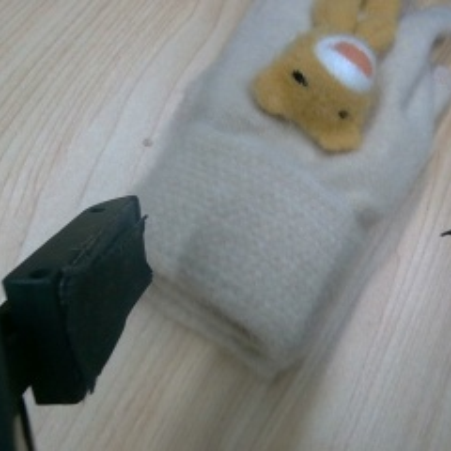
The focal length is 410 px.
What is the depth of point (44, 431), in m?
0.134
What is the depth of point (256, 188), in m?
0.136
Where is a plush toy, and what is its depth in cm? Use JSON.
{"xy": [314, 87], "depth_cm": 13.2}
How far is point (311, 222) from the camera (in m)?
0.136
